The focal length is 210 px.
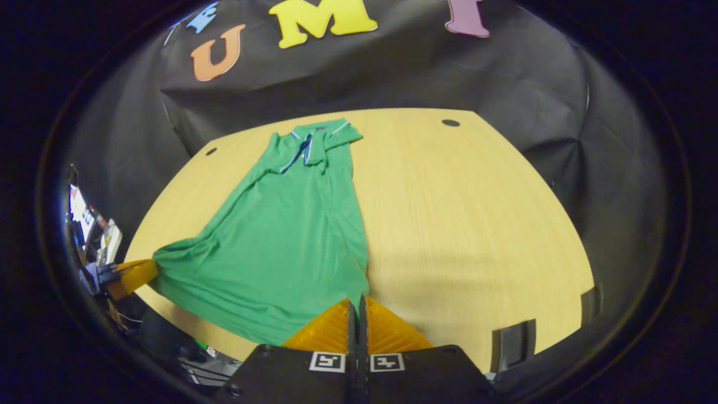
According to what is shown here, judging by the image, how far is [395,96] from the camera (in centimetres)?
59.8

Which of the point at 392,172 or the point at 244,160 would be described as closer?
the point at 392,172

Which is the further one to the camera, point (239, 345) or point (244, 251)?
point (244, 251)

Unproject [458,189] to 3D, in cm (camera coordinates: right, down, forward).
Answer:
(16.5, -2.5, 30.8)

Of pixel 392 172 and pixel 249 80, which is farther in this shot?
pixel 249 80

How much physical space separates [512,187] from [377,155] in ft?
0.912

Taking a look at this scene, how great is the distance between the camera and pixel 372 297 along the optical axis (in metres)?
0.203

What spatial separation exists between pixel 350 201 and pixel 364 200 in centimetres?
2.2

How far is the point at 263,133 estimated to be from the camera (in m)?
0.594

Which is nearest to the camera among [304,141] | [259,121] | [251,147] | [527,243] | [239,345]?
[239,345]

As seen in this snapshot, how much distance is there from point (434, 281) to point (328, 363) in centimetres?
18.5

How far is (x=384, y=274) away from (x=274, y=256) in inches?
5.93

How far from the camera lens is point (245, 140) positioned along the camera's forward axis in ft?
1.919

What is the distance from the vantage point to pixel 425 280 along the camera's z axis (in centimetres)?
20.9

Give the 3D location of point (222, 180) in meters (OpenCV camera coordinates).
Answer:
(-0.337, -0.067, 0.416)

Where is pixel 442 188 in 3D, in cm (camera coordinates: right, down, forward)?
(13.8, -2.7, 31.4)

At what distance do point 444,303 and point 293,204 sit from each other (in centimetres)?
27.5

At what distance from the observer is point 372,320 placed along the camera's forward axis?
10.4cm

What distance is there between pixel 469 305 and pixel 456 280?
0.040 metres

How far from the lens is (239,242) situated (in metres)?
0.271

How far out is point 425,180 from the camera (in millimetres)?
332

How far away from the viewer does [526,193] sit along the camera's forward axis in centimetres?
28.2

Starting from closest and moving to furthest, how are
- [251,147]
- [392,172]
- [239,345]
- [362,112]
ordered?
1. [239,345]
2. [392,172]
3. [251,147]
4. [362,112]
